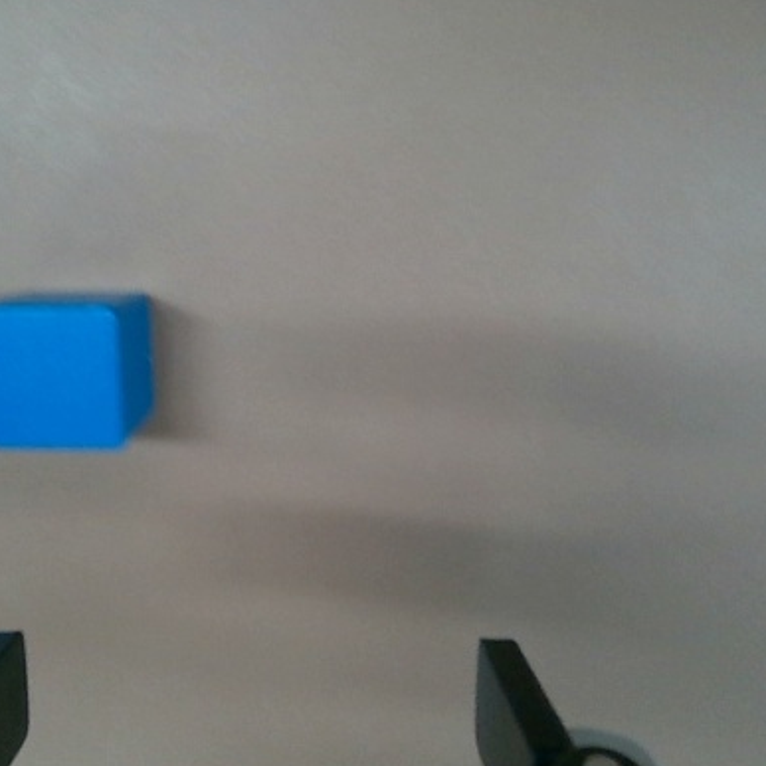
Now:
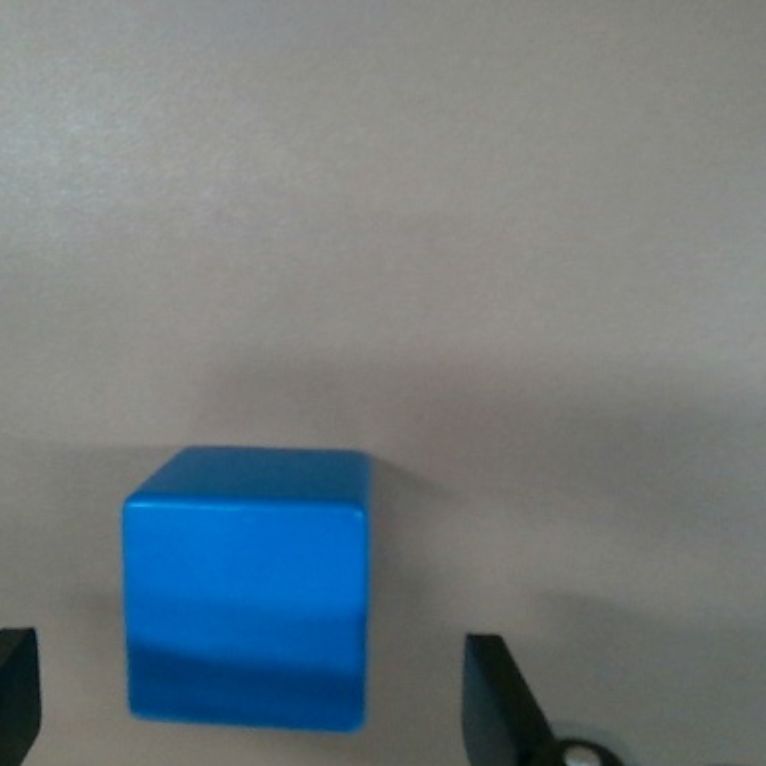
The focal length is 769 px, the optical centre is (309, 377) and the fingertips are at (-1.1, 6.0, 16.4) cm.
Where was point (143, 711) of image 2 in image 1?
out of view
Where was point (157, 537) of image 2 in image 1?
out of view
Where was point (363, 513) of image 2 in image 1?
[119, 316]
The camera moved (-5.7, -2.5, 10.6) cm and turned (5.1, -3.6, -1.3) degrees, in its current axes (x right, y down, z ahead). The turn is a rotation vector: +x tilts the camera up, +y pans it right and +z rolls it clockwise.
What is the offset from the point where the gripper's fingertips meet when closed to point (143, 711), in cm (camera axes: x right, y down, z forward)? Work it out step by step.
Same point in image 1: out of view, so can't triangulate
Depth by eye ≈ 15.2 cm
Right of the camera = (x − centre x) × depth ÷ focal length = (143 − 309) × 15.2 ÷ 769 = -3.3 cm
Down from the camera = (y − centre y) × depth ÷ focal length = (711 − 377) × 15.2 ÷ 769 = 6.6 cm
From the fingertips = (right, down, depth) − fingertips = (-3.3, 6.6, 15.2) − (-1.1, 6.0, 16.4) = (-2.2, 0.6, -1.2) cm
Between the fingers? maybe
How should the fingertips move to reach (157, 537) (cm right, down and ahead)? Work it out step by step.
Same point in image 1: out of view, so can't triangulate
Depth by eye ≈ 14.8 cm
Right of the camera = (x − centre x) × depth ÷ focal length = (157 − 309) × 14.8 ÷ 769 = -2.9 cm
Down from the camera = (y − centre y) × depth ÷ focal length = (537 − 377) × 14.8 ÷ 769 = 3.1 cm
From the fingertips = (right, down, depth) − fingertips = (-2.9, 3.1, 14.8) − (-1.1, 6.0, 16.4) = (-1.8, -2.9, -1.6) cm
Between the fingers? no
